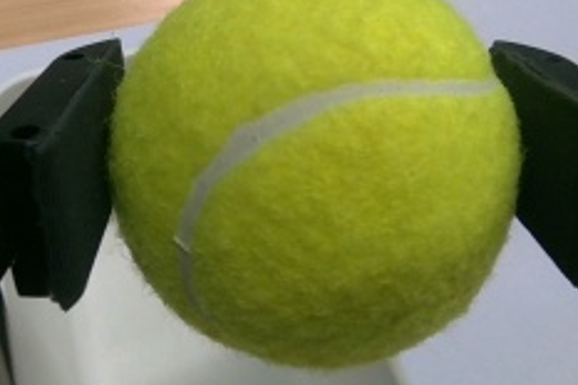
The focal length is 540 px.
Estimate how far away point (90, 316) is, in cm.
22.8
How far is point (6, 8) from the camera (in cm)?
35.4
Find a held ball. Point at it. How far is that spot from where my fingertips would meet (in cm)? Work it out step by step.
Where the fingertips would meet: at (294, 100), depth ≈ 10.8 cm
Held ball: at (316, 157), depth ≈ 7.3 cm
Forward = object depth - fingertip depth = 7.3 - 10.8 = -3.5 cm
Right of the fingertips ≈ 0.2 cm
Down from the fingertips ≈ 0.9 cm
Straight-line distance = √(forward² + right² + down²) = √((-3.5)² + 0.2² + 0.9²) = 3.6 cm
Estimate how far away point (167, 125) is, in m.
0.082
